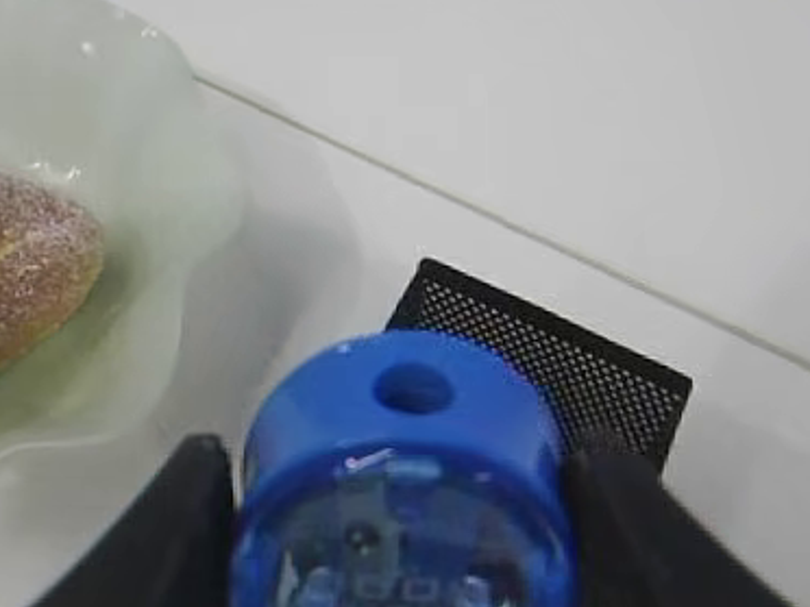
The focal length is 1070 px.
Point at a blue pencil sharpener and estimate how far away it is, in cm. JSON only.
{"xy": [401, 573], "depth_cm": 10.6}
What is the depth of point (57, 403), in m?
0.349
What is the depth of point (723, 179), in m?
0.437
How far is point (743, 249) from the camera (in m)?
0.417
